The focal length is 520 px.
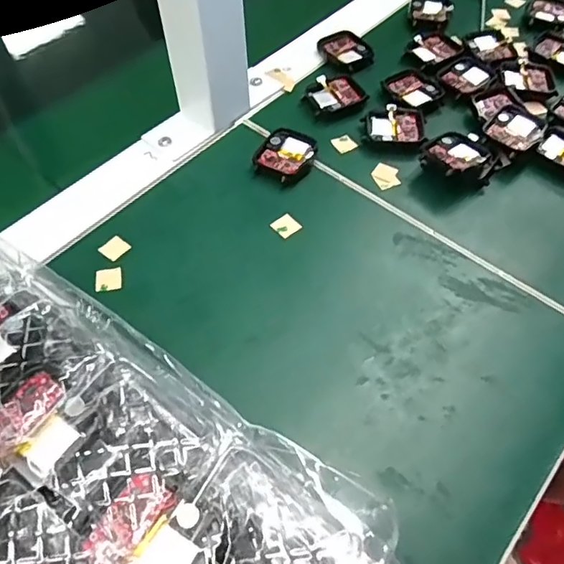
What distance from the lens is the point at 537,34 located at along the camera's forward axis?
45.8 centimetres

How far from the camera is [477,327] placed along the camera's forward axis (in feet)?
0.990

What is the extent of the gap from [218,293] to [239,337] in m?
0.034

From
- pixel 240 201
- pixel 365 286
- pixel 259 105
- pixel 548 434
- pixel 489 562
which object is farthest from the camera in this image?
pixel 259 105

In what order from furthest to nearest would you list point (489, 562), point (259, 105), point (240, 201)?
point (259, 105) → point (240, 201) → point (489, 562)

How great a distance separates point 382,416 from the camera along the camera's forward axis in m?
0.273

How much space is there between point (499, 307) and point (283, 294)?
0.423 ft

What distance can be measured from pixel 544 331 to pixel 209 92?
0.267 m

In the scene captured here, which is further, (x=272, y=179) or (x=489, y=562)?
(x=272, y=179)

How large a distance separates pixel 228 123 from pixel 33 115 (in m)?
0.530

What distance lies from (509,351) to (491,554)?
0.353 ft

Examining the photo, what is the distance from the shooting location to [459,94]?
0.406 m

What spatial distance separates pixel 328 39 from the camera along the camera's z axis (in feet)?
1.466

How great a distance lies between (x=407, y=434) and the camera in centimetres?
26.8

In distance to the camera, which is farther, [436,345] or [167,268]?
[167,268]

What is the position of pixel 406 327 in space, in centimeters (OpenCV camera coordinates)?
(7.3, 2.7, 30.4)

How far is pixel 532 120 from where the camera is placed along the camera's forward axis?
14.91 inches

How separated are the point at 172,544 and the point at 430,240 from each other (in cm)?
24.3

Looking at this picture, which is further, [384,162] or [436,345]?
[384,162]

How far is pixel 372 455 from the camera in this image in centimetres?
26.3

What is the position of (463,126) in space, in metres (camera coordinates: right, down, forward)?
(0.139, -0.119, 0.398)

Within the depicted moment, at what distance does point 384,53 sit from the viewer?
444 millimetres

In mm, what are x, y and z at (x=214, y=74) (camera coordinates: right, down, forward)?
(-46, -141, 355)
